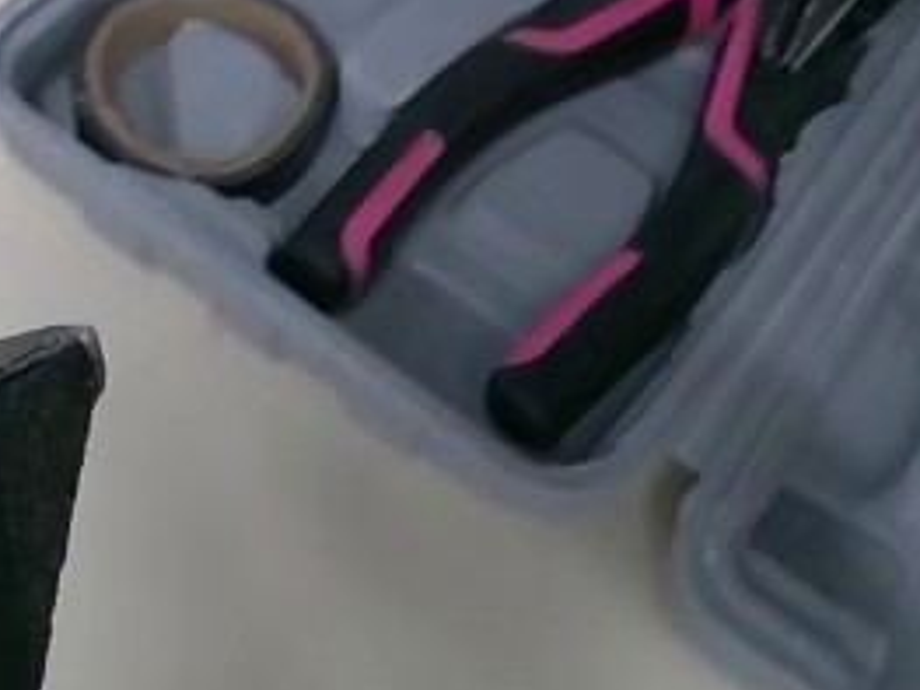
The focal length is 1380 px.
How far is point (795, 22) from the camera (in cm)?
22.3
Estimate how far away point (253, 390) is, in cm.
20.8
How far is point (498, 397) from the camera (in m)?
0.20
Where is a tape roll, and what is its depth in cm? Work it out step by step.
Pixel: (141, 22)
Edges: (82, 43), (330, 117)
Apparent span = sqrt((330 - 82)^2 + (117 - 43)^2) = 259 px
Actual span ≈ 4.2 cm
Depth = focal length * actual span / apparent span = 1380 * 4.2 / 259 = 22.4 cm
